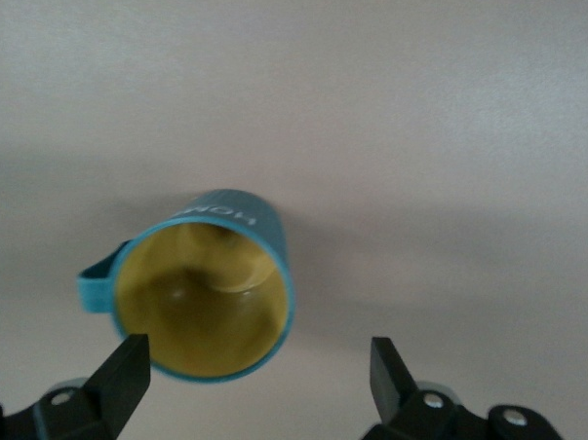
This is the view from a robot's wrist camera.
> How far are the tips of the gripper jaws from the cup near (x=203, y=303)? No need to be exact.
approx 10cm
